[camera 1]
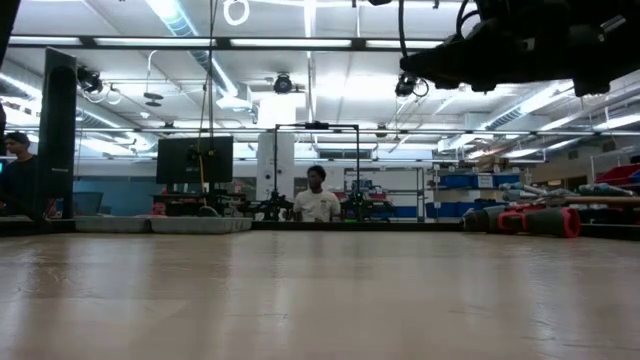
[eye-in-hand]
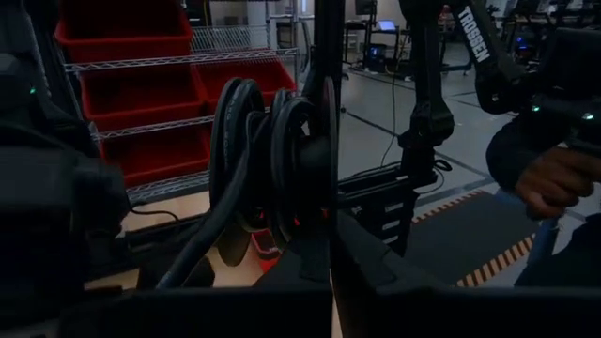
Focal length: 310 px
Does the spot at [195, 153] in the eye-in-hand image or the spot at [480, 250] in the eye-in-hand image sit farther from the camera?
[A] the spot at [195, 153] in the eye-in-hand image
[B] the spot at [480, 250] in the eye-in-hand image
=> A
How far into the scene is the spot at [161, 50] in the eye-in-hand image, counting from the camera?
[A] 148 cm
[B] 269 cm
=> A
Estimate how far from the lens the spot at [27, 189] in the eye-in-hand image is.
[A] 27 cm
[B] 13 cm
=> B
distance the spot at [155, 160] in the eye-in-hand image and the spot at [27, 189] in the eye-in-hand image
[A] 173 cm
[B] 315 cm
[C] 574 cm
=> A
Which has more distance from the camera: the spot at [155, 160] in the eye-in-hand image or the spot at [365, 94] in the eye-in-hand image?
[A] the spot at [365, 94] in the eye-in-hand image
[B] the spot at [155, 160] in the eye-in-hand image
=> A
